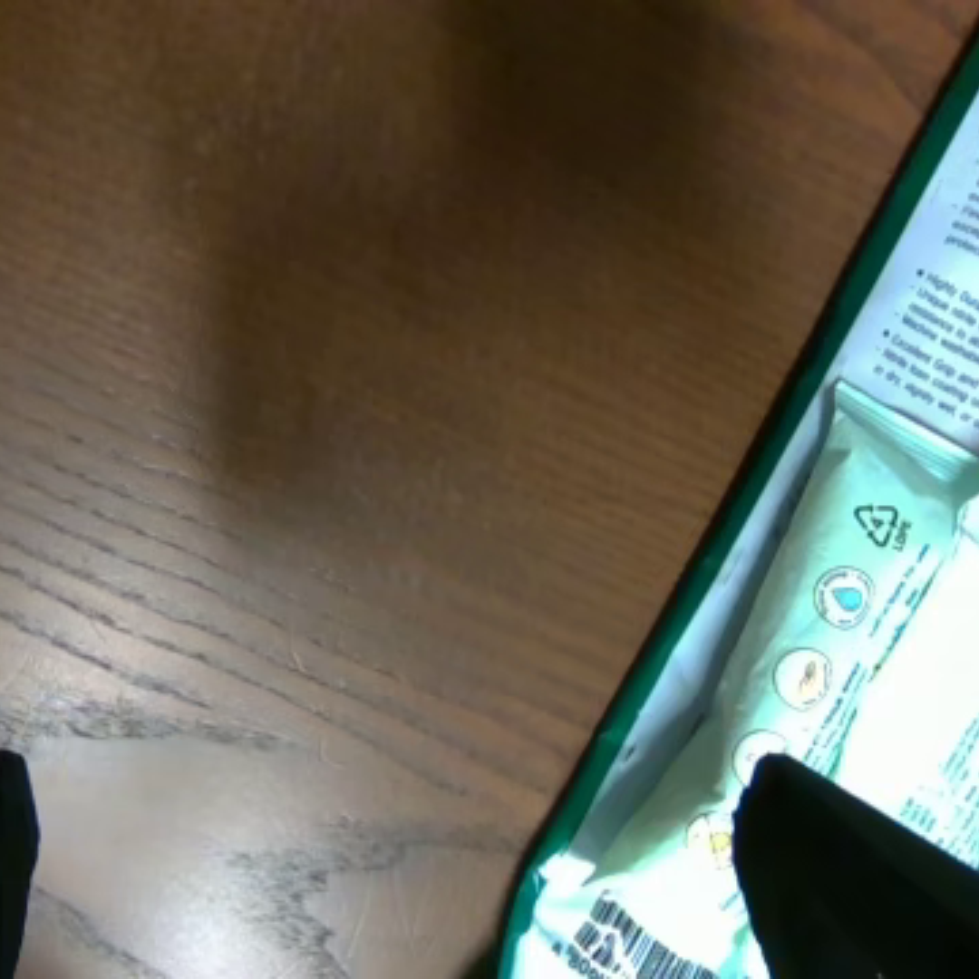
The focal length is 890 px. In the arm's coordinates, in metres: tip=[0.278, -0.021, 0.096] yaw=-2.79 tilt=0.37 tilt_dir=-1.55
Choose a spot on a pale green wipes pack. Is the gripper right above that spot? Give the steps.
Pale green wipes pack: at (945, 607)
Where the gripper would land: (314, 589)
Offset right in the image ≈ 0.129 m
Offset up in the image ≈ 0.002 m
Image right, in the arm's axes = (cos(yaw), sin(yaw)) = (cos(-2.79), sin(-2.79)) = (-0.939, -0.344)
Image up, in the arm's axes = (-sin(yaw), cos(yaw)) = (0.344, -0.939)
Move = offset right * image right + offset up * image up = 0.129 * (-0.939, -0.344) + 0.002 * (0.344, -0.939) = (-0.120, -0.046) m
Target = tip + move = (0.278, -0.021) + (-0.120, -0.046) = (0.158, -0.067) m
Length of the move = sqrt((-0.120)^2 + (-0.046)^2) = 0.129 m
Lined up (within 0.02 m)? 0.129 >= 0.02, so no
